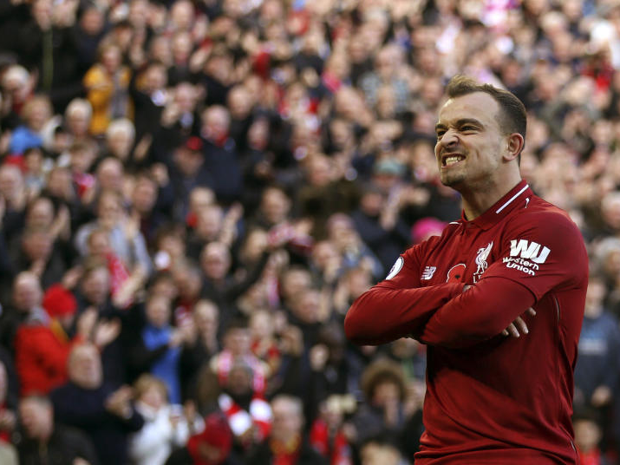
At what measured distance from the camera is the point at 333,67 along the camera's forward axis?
92.6 feet

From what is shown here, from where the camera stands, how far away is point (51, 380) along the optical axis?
53.8ft

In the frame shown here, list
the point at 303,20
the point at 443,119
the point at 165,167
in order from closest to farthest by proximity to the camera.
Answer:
the point at 443,119 → the point at 165,167 → the point at 303,20

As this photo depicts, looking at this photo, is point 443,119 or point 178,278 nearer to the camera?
point 443,119

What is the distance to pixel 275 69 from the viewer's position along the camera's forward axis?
2661cm

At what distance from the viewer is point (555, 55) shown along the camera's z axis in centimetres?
3313

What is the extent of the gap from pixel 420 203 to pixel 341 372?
5.00m

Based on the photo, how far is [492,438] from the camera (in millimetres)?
7141

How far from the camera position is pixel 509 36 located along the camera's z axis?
33.9 metres

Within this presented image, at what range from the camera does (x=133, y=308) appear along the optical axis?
1782 cm

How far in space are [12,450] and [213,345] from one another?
11.5ft

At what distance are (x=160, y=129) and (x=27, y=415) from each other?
7.79 m

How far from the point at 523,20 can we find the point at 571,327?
90.8 feet

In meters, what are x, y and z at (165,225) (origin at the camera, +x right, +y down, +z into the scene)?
(-1.16, -0.05, 20.17)

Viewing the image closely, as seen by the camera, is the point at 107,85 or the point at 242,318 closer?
the point at 242,318

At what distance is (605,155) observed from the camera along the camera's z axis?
28.3 m

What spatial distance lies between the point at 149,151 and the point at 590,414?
507cm

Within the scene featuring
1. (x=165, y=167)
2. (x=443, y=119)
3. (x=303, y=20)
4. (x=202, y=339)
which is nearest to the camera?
(x=443, y=119)

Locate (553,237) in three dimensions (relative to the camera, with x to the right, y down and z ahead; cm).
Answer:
(70, 1, 724)

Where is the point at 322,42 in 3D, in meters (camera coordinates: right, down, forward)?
(0.14, -2.24, 29.64)

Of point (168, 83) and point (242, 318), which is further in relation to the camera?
point (168, 83)

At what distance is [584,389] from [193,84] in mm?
5685

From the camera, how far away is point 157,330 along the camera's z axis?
1784 centimetres
